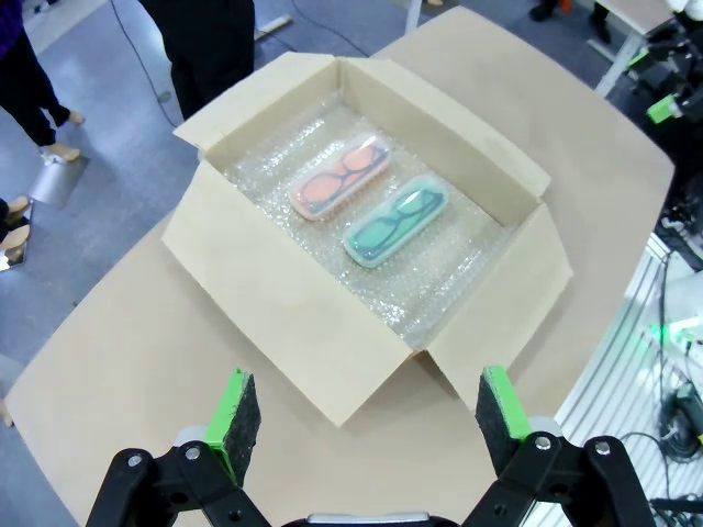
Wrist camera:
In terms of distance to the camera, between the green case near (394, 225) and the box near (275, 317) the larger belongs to the green case.
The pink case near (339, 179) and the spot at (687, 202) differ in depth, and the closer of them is the pink case near (339, 179).
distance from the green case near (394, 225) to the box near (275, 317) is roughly 8.0 inches
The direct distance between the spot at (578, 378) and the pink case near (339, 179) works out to 17.2 inches.
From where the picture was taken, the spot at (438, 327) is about 16.7 inches away.
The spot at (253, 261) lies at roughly 17.6 inches from the camera.
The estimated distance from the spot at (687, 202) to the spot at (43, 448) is 98.9 inches.
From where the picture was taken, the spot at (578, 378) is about 19.0 inches away.
